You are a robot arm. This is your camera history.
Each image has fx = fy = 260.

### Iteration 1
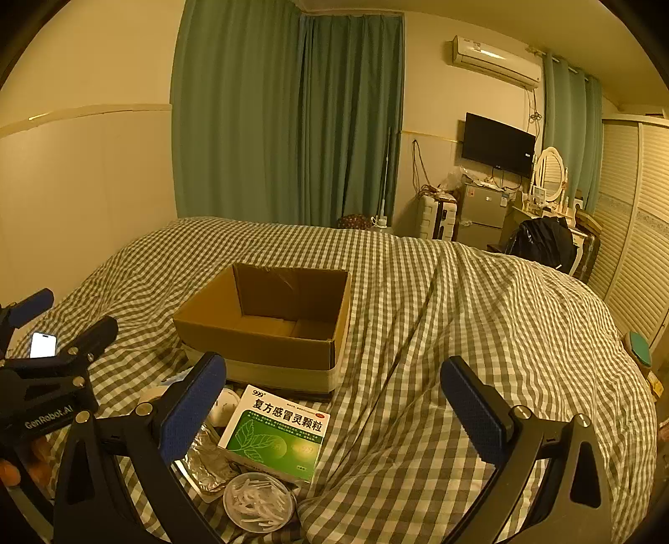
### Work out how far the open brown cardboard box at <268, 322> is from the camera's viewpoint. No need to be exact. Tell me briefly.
It's about 47 cm away.


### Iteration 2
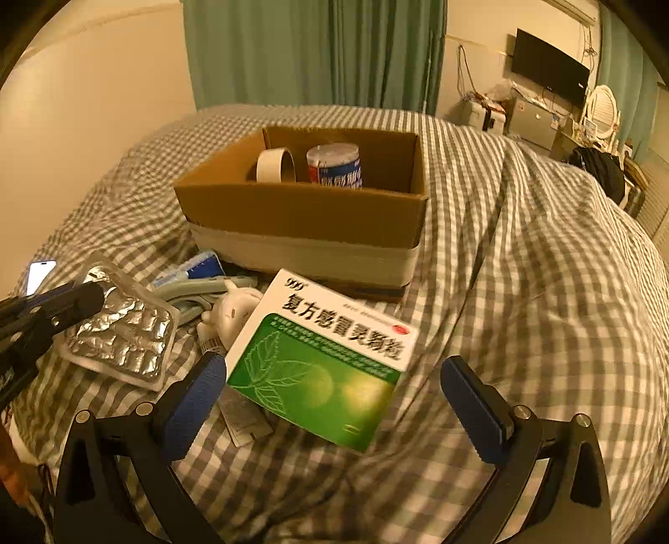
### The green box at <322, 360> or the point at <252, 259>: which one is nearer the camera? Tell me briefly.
It's the green box at <322, 360>.


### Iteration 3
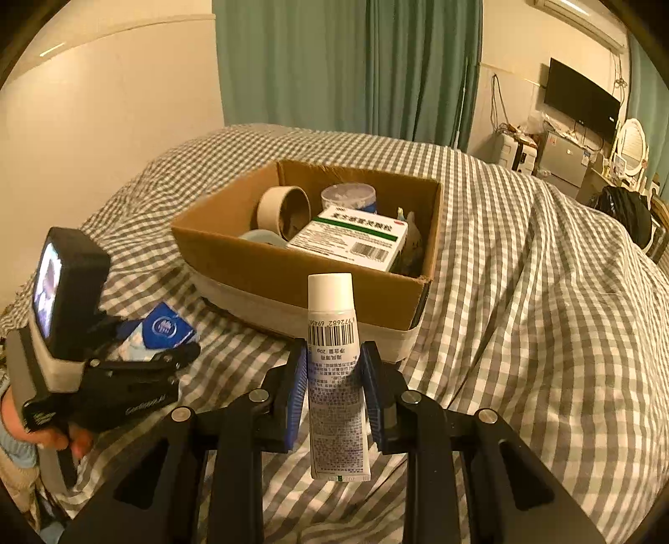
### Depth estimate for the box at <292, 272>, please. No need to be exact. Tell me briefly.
It's roughly 16 cm from the lens.

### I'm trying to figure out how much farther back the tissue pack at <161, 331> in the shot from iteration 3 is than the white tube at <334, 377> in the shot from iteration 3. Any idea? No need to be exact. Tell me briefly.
8 cm, approximately.


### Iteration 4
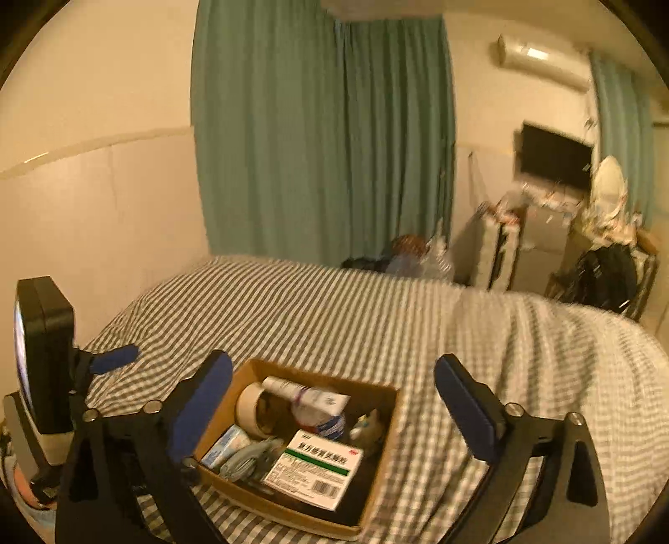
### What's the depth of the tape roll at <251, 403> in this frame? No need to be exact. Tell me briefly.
Close to 30 cm.

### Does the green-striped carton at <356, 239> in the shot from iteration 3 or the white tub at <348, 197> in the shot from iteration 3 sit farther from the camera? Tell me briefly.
The white tub is further away.

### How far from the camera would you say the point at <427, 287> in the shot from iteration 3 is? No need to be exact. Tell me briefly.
It's about 14 cm away.

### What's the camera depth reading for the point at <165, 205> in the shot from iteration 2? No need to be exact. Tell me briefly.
Maybe 34 cm.

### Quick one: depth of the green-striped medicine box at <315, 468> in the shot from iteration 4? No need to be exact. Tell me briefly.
21 cm from the camera.

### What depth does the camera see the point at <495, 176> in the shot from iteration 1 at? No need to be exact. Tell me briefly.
I'd say 189 cm.

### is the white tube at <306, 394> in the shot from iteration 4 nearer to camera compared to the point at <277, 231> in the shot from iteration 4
Yes

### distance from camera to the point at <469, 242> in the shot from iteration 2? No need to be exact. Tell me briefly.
Around 28 cm.

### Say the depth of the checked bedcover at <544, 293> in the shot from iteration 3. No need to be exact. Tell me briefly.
About 24 cm.

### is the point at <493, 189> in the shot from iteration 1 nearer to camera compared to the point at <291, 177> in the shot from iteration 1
Yes

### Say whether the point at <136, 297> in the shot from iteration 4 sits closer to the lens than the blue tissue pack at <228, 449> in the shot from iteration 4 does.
No

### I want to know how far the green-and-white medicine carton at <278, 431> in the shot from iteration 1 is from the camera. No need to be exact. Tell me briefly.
Close to 21 cm.

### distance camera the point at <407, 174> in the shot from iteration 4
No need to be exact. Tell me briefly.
206 cm or so.

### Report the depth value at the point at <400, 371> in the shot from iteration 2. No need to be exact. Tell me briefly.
Estimated at 13 cm.

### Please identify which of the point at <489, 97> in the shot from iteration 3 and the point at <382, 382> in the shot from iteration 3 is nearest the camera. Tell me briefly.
Pretty sure it's the point at <382, 382> in the shot from iteration 3.

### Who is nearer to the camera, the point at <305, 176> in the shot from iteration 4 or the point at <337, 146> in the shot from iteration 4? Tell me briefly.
It looks like the point at <305, 176> in the shot from iteration 4 is nearer.

